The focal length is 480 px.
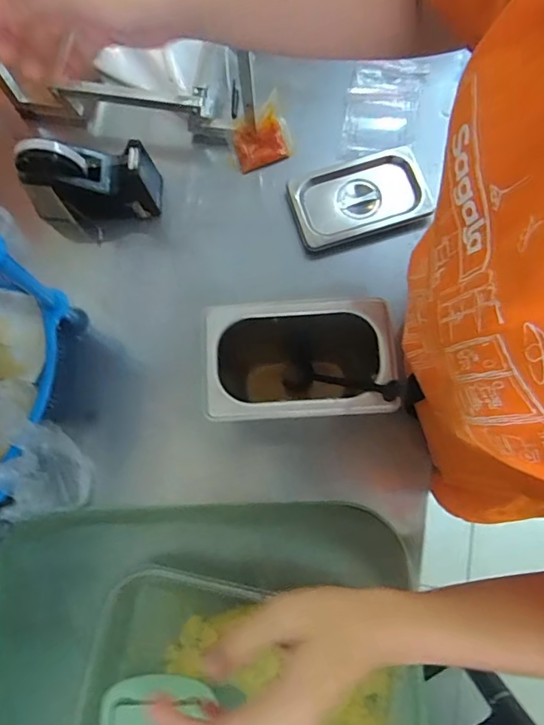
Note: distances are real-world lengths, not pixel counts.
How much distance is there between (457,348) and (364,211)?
1.251ft

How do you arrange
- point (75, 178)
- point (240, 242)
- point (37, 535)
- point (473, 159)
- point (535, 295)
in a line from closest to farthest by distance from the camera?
point (535, 295)
point (473, 159)
point (37, 535)
point (75, 178)
point (240, 242)

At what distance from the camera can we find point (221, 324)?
0.458 meters

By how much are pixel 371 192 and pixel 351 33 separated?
24.1 cm

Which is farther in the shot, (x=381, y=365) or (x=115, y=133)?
(x=115, y=133)

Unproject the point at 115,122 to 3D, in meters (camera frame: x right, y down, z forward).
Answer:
(-0.222, -0.340, 0.693)

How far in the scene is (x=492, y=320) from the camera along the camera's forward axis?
0.265 meters

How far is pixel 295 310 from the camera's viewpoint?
459 millimetres

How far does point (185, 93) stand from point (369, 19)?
33.6 centimetres

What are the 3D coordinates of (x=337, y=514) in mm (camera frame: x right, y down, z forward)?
(74, 171, 528)

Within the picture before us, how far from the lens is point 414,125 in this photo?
66.9 centimetres

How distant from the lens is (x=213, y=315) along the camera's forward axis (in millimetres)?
462

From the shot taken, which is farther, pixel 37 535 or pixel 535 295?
pixel 37 535

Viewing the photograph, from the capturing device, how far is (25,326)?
603mm

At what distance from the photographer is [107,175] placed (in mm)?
590

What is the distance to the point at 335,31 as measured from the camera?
0.401 m

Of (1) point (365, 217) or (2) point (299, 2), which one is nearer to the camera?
(2) point (299, 2)

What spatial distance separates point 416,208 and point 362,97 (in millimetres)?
189

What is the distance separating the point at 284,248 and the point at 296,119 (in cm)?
24.1

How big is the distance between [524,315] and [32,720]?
0.556 meters

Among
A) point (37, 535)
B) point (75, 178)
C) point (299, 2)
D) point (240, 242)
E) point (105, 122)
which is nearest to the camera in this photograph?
point (299, 2)

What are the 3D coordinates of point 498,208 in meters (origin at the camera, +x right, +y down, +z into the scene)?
(0.127, -0.086, 0.271)

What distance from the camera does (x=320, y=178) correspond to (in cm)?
63.7
